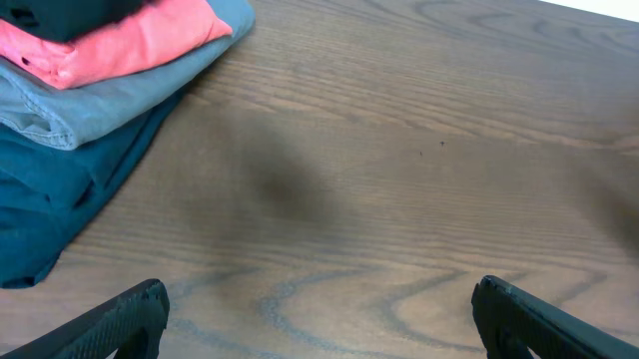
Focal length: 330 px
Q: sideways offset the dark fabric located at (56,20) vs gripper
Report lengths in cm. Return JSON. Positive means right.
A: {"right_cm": -17.2}
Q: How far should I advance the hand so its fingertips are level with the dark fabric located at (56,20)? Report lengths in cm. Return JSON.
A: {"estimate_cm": 16.1}
